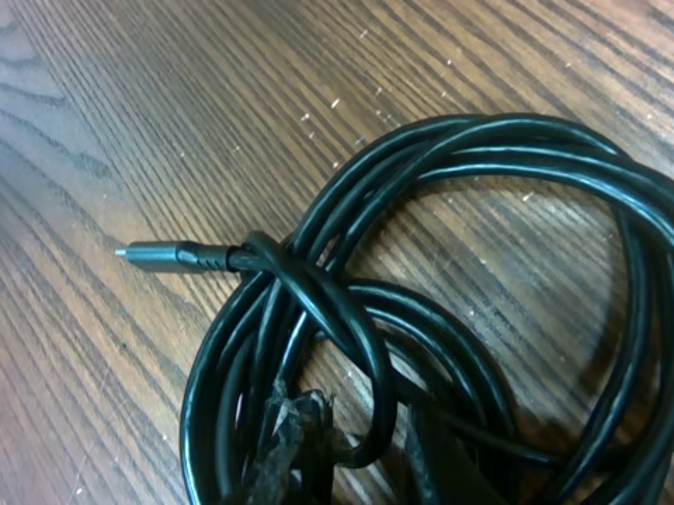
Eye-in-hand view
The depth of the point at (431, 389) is 0.11 meters.
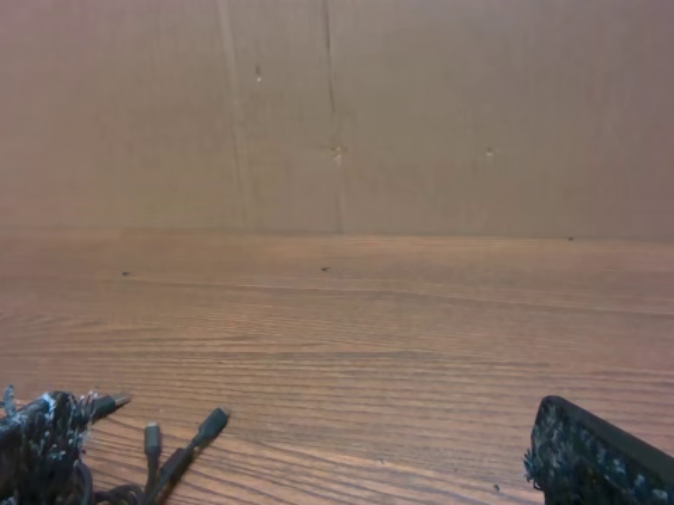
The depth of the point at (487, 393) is 0.35 meters.
